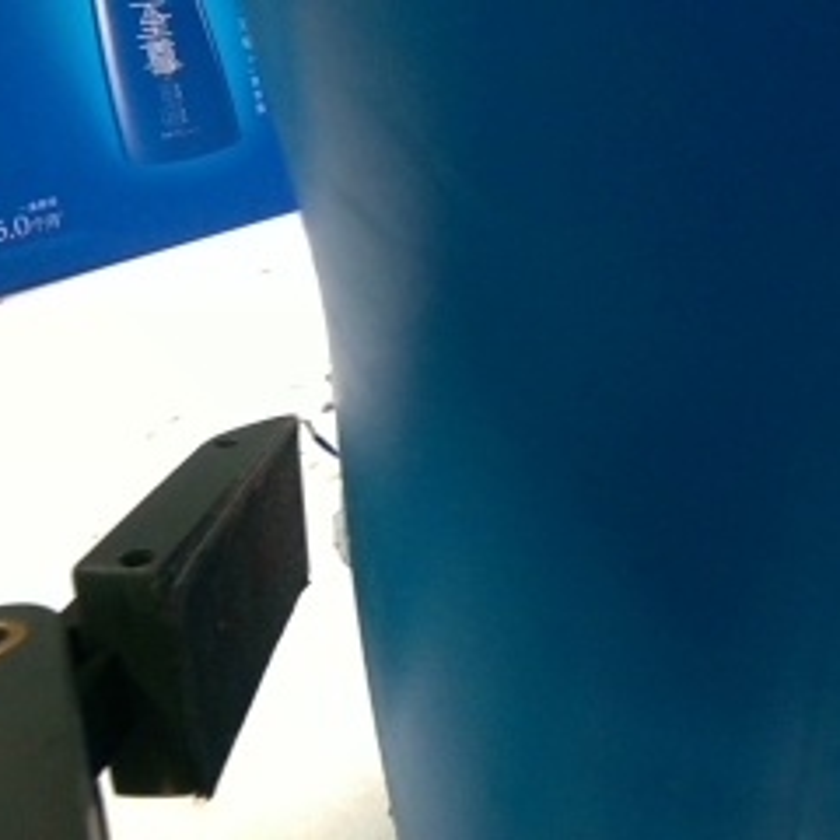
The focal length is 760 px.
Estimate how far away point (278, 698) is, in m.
0.166
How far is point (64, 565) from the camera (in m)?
0.207
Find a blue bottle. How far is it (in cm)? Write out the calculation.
Location: (162, 64)
Edges: (108, 86), (218, 65)
Span in the image = √((218 - 108)² + (86 - 65)²) = 112 px
Physical span ≈ 5.9 cm
Depth = focal length × physical span / span in the image = 760 × 5.9 / 112 = 40.0 cm
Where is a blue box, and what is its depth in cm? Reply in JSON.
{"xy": [64, 117], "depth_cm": 37.3}
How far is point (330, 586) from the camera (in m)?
0.195
